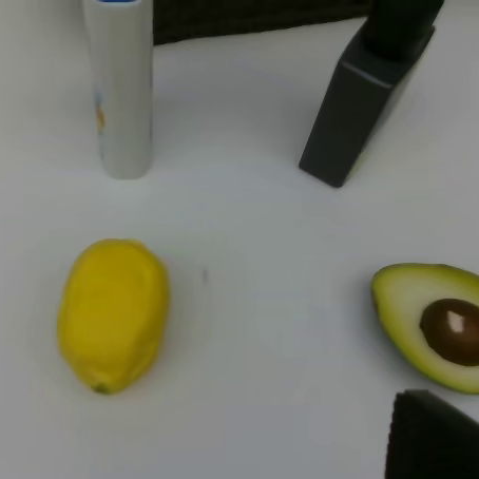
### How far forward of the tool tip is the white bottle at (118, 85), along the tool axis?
24.5cm

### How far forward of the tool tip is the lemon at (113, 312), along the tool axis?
18.3cm

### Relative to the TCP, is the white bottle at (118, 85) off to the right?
no

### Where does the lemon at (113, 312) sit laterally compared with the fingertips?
2.8cm to the left

